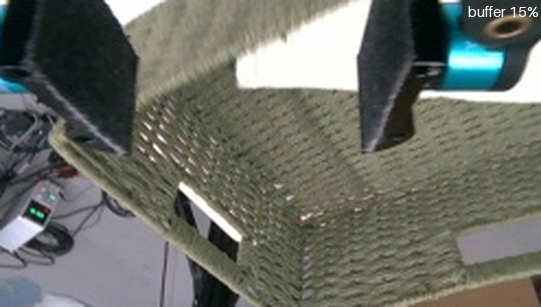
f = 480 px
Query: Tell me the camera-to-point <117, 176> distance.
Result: Roughly 289 mm from the viewpoint.
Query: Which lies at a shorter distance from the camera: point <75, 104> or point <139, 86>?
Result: Closer: point <75, 104>
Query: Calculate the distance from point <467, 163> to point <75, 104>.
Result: Around 382 mm, point to point.
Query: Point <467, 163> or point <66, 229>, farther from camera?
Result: Probably point <66, 229>.
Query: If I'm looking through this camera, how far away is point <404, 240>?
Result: Estimated at 400 mm.
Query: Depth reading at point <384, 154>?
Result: 402 mm or so.
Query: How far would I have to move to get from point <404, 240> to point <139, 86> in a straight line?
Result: approx 262 mm
